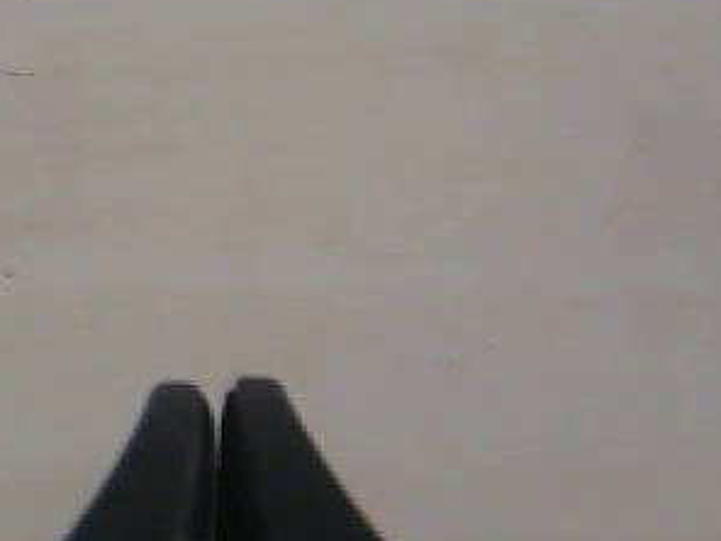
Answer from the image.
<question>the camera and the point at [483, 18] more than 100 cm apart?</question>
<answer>no</answer>
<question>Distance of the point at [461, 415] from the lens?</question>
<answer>32.5 cm</answer>
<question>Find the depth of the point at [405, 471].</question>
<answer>31.2 cm</answer>
